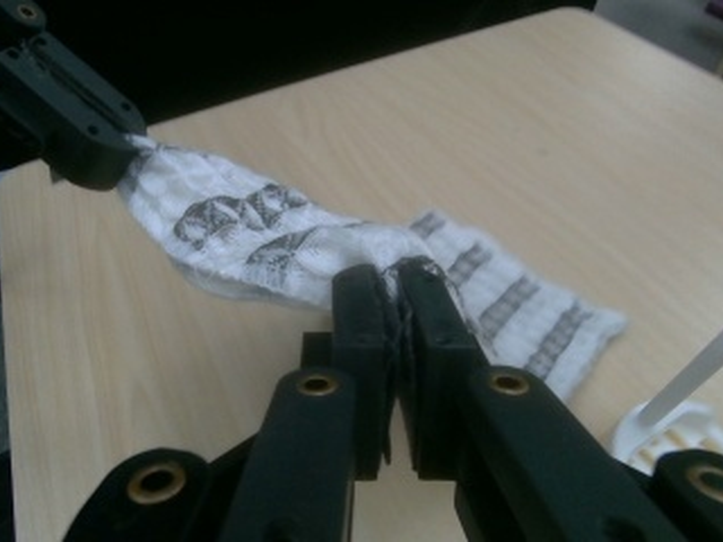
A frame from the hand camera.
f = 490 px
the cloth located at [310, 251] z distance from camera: 0.111 m
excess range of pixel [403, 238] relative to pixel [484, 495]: 0.041 m
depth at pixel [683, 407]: 0.226 m
